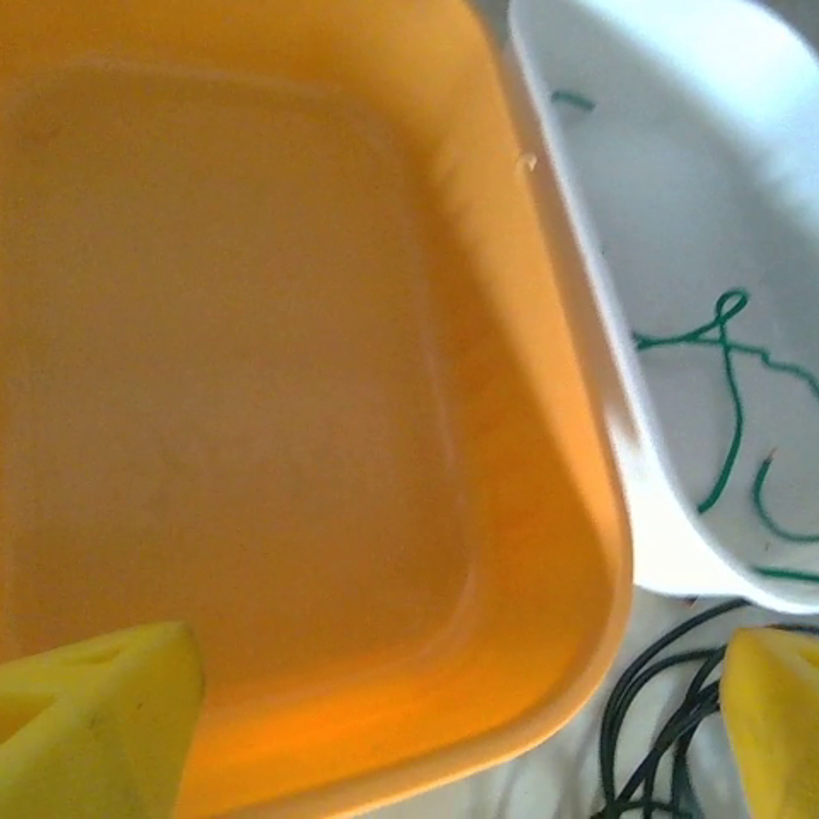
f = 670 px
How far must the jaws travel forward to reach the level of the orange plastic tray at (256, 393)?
12.1 cm along the approach axis.
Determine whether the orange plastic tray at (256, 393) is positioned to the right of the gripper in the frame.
no
